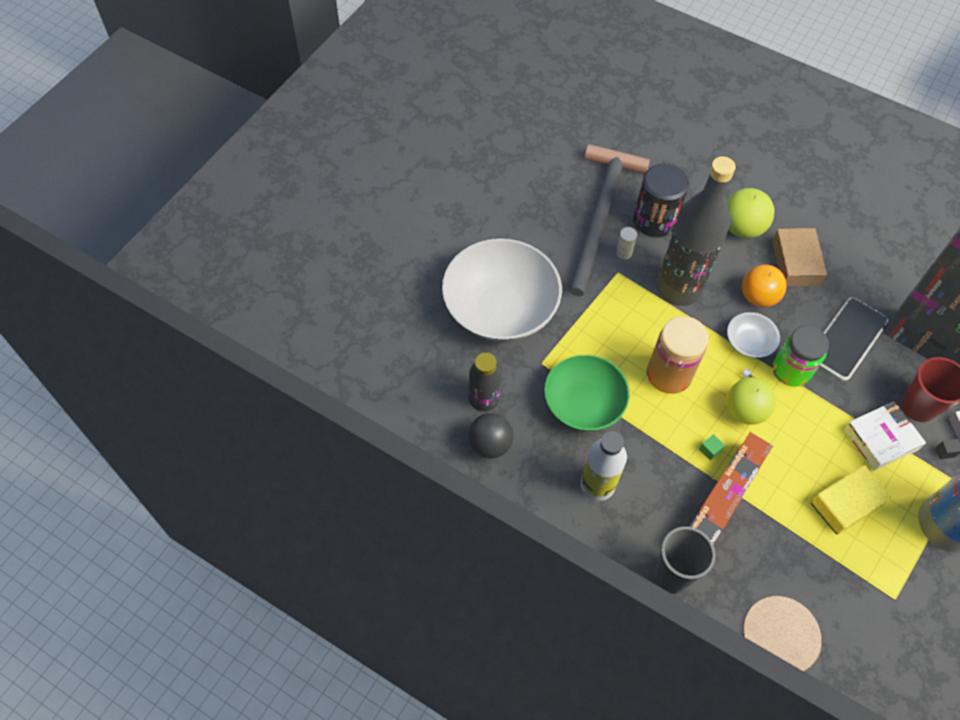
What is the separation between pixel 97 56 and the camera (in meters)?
2.23

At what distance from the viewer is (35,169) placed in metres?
2.06

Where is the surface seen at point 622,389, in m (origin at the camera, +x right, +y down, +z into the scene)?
(0.216, 0.045, 1.448)

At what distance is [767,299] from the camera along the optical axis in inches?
59.53

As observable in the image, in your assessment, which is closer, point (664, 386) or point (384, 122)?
point (664, 386)

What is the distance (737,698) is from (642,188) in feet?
2.95

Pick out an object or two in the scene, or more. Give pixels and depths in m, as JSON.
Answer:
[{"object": "bowl", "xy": [587, 392], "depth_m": 1.465}, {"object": "cup", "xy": [684, 559], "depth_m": 1.324}]

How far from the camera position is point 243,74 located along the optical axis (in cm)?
238.5

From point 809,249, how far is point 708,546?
585 millimetres

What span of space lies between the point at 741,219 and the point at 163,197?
3.943 feet

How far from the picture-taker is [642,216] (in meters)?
1.58

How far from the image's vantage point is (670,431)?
144.1cm

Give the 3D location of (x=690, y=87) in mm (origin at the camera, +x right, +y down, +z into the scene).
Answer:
(393, -509, 1786)

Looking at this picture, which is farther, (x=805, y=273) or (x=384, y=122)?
(x=384, y=122)

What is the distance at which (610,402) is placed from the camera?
4.775 feet

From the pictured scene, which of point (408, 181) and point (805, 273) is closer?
point (805, 273)

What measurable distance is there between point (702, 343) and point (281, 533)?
69.1 centimetres

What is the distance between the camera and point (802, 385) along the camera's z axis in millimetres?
1474
